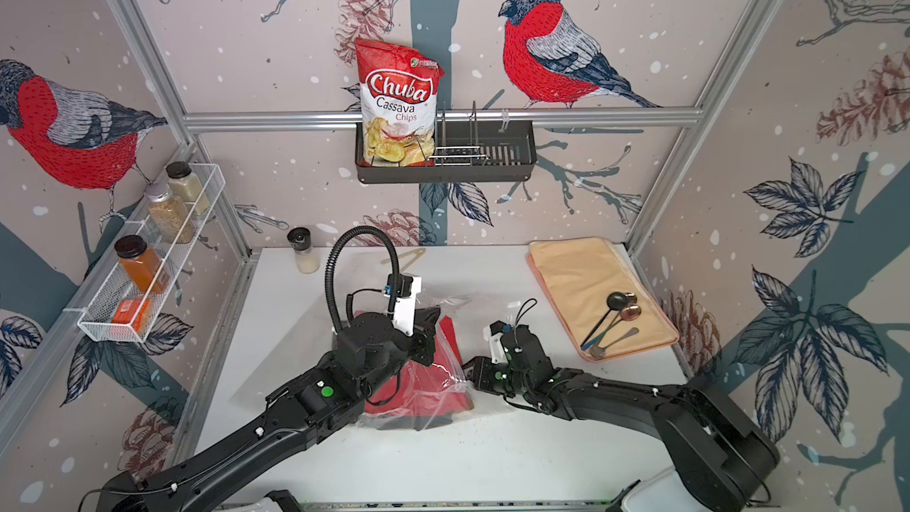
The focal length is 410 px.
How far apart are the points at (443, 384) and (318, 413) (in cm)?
30.0
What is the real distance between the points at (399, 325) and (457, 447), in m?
0.383
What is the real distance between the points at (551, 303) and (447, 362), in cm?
46.0
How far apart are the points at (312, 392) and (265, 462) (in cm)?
9.6
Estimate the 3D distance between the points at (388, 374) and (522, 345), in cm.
25.1
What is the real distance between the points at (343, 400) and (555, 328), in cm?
69.9
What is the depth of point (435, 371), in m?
0.764
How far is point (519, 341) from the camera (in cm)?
70.2
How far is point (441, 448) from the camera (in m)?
0.863
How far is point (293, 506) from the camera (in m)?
0.670
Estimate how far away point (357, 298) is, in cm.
61.8
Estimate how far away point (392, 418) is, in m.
0.808
